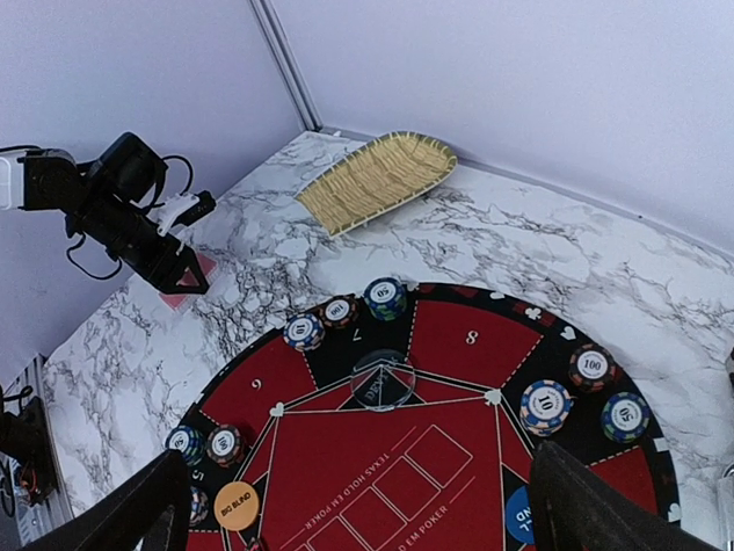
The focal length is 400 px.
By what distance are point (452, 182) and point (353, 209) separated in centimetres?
14.3

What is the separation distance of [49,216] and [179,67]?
0.342 meters

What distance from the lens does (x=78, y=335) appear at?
566mm

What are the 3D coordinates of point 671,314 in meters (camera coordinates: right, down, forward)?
(0.297, 0.039, 0.311)

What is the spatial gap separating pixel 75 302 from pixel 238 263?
366 mm

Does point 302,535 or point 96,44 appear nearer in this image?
point 302,535

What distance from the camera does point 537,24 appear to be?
0.347 metres

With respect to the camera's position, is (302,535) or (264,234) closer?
(302,535)

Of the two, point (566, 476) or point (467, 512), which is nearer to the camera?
point (566, 476)

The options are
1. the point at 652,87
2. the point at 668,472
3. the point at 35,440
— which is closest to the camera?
the point at 668,472

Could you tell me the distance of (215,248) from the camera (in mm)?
595

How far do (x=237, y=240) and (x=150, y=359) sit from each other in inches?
8.73

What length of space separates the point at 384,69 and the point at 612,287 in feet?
1.474

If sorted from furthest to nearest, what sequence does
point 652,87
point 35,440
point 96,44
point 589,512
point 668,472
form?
point 96,44 → point 35,440 → point 652,87 → point 668,472 → point 589,512

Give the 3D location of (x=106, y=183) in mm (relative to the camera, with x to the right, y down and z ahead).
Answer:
(-291, -102, 374)

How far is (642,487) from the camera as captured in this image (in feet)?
0.744

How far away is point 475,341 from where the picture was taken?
1.192ft

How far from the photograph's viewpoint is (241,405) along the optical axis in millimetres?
388

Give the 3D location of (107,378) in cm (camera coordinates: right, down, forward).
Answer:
(-36.9, 14.8, 47.5)

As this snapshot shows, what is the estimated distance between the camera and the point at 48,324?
57.7cm

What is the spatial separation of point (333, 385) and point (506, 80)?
0.403 m

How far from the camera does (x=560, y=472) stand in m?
0.079

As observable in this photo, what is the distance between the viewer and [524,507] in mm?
250
